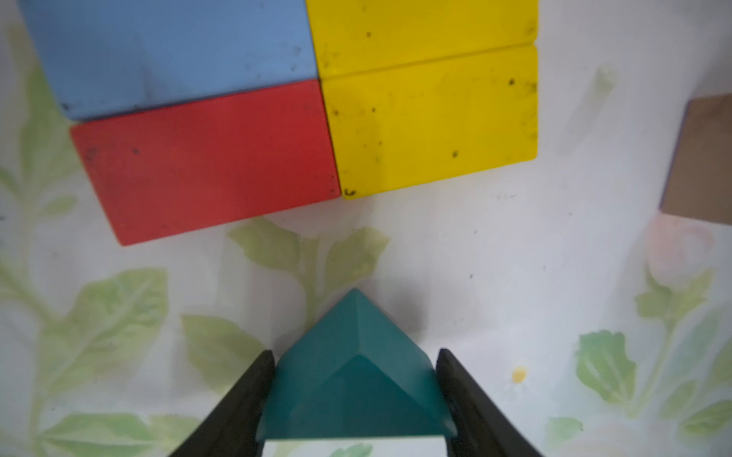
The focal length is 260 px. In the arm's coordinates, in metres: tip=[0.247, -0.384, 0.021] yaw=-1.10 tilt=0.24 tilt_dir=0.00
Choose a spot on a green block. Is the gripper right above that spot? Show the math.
Green block: at (354, 384)
Spot straight below the gripper: (358, 366)
Error right in the image: about -0.003 m
Error up in the image: about 0.015 m (as if seen from straight overhead; perspective puts the point's pixel below the landing spot)
Image right, in the arm's axes = (cos(yaw), sin(yaw)) = (cos(-1.10), sin(-1.10)) = (0.454, -0.891)
Image up, in the arm's axes = (-sin(yaw), cos(yaw)) = (0.891, 0.454)
Move = error right * image right + error up * image up = -0.003 * (0.454, -0.891) + 0.015 * (0.891, 0.454) = (0.012, 0.009) m
Goal = tip + move = (0.247, -0.384) + (0.012, 0.009) = (0.259, -0.375) m
Length of the move = sqrt(0.012^2 + 0.009^2) = 0.015 m
Lined up (within 0.02 m)? 0.015 < 0.02, so yes
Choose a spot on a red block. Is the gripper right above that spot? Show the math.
Red block: at (194, 165)
Spot straight below the gripper: (358, 366)
Error right in the image: about -0.043 m
Error up in the image: about 0.069 m
Image right, in the arm's axes = (cos(yaw), sin(yaw)) = (cos(-1.10), sin(-1.10)) = (0.454, -0.891)
Image up, in the arm's axes = (-sin(yaw), cos(yaw)) = (0.891, 0.454)
Move = error right * image right + error up * image up = -0.043 * (0.454, -0.891) + 0.069 * (0.891, 0.454) = (0.042, 0.070) m
Goal = tip + move = (0.247, -0.384) + (0.042, 0.070) = (0.289, -0.314) m
Length of the move = sqrt(0.042^2 + 0.070^2) = 0.082 m
Lined up (within 0.02 m)? 0.082 >= 0.02, so no
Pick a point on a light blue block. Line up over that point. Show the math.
Light blue block: at (128, 54)
Spot straight below the gripper: (358, 366)
Error right in the image: about -0.054 m
Error up in the image: about 0.094 m
Image right, in the arm's axes = (cos(yaw), sin(yaw)) = (cos(-1.10), sin(-1.10)) = (0.454, -0.891)
Image up, in the arm's axes = (-sin(yaw), cos(yaw)) = (0.891, 0.454)
Move = error right * image right + error up * image up = -0.054 * (0.454, -0.891) + 0.094 * (0.891, 0.454) = (0.059, 0.091) m
Goal = tip + move = (0.247, -0.384) + (0.059, 0.091) = (0.306, -0.293) m
Length of the move = sqrt(0.059^2 + 0.091^2) = 0.108 m
Lined up to begin with (within 0.02 m)? 0.108 >= 0.02, so no
